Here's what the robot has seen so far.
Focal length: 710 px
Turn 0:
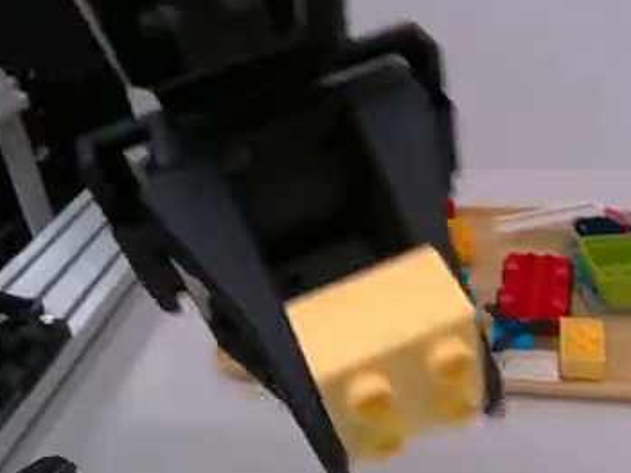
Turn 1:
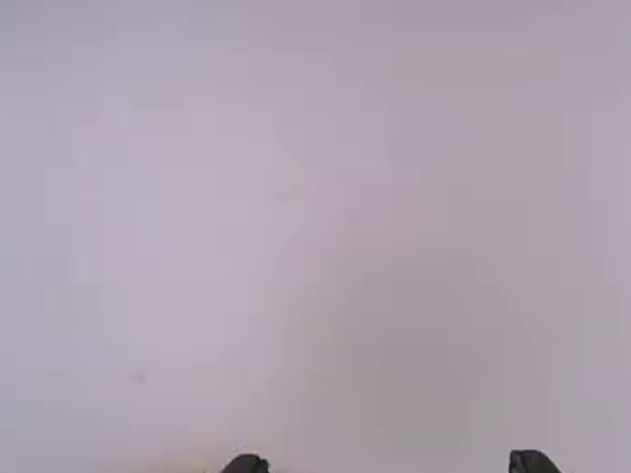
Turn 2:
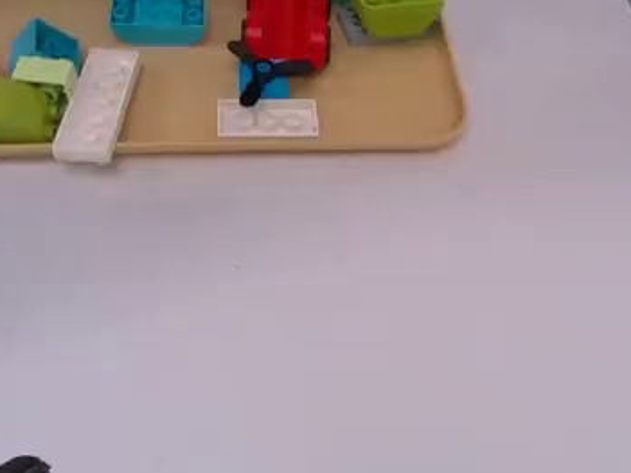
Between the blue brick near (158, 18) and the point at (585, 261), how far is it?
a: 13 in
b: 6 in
a
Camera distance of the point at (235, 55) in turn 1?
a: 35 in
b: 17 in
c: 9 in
c
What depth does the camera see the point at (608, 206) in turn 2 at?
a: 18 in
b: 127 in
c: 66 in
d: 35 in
a
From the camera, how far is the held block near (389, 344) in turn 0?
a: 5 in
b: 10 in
a
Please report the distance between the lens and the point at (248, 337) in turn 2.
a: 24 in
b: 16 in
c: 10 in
b
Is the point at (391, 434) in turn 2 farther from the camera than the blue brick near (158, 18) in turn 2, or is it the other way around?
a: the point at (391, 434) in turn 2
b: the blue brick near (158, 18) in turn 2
b
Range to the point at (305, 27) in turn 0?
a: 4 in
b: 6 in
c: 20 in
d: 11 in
b
